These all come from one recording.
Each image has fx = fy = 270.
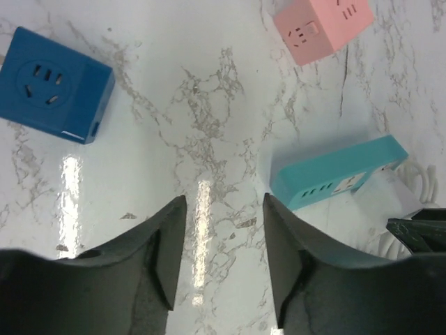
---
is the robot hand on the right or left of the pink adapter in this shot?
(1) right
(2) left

(2) left

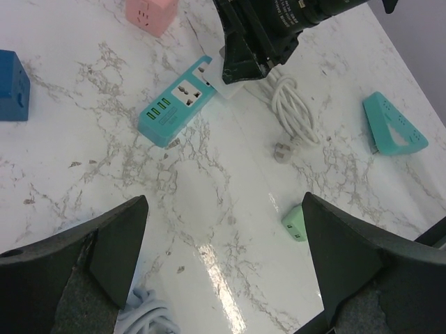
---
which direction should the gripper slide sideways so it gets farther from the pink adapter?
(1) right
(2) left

(1) right

